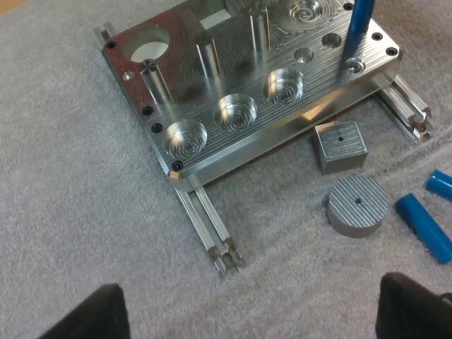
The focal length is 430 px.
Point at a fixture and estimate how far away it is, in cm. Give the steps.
Position in the image: (247, 92)
Opposite edges: (155, 154), (386, 33)
Span in the image = √((386 - 155)² + (154 - 33)²) = 261 px
True span ≈ 24.4 cm
Depth = focal length × true span / span in the image = 430 × 24.4 / 261 = 40.2 cm
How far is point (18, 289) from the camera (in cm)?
40.3
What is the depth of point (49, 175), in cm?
45.3
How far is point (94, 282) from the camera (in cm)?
39.8
